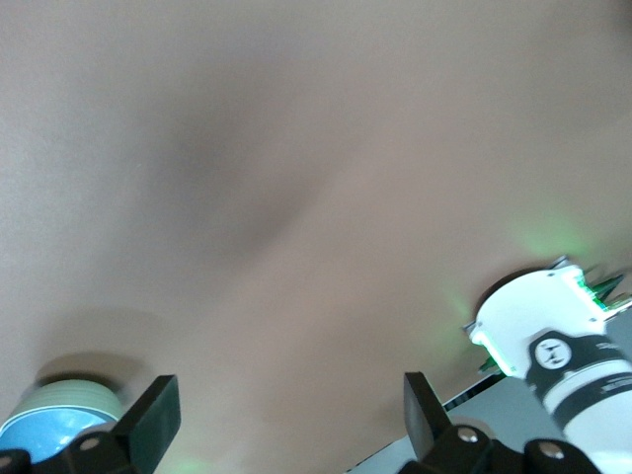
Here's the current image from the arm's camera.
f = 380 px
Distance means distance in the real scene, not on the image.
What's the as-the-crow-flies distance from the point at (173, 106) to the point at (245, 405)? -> 50 centimetres
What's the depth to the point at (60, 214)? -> 35 centimetres
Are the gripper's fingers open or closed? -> They are open, with a wide gap between them.
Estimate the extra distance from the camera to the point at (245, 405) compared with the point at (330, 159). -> 26 centimetres
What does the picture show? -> A close view of a plain beige-grey surface, with dark gripper fingers at the bottom, a pale green rounded object like a bowl at the lower left, and part of a white robot with green lights at the right.
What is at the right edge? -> It is a white, rounded piece of robotic equipment with dark bands and glowing green lights.
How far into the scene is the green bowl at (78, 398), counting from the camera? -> 46 centimetres
